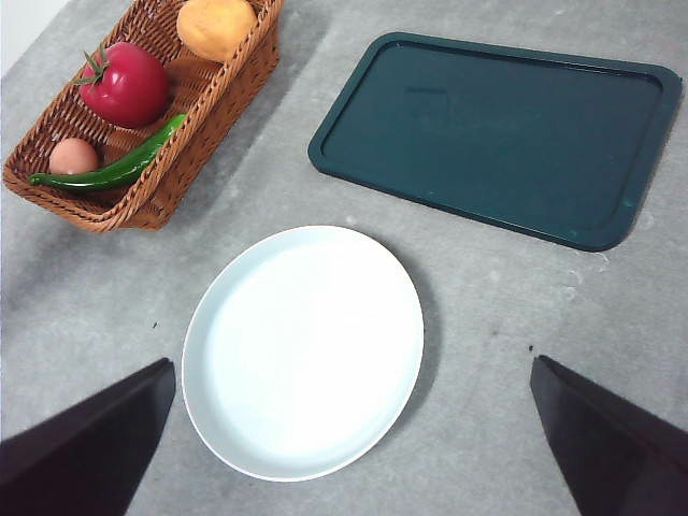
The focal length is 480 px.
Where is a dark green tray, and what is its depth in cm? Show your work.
Location: (495, 133)
Opposite edges: (348, 80), (655, 168)
Apparent size = √((655 - 348)² + (168 - 80)²) = 319 px
Actual size ≈ 26.8 cm
Distance from the camera = focal length · actual size / apparent size = 480 · 26.8 / 319 = 40.3 cm
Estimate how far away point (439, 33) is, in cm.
46.2
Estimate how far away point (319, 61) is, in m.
0.496
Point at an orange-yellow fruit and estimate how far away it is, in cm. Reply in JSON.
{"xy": [216, 26], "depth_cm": 46.4}
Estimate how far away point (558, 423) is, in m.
0.108
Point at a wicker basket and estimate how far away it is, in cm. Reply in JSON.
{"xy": [228, 96], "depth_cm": 46.0}
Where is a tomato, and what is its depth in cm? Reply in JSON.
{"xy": [125, 85], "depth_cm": 47.4}
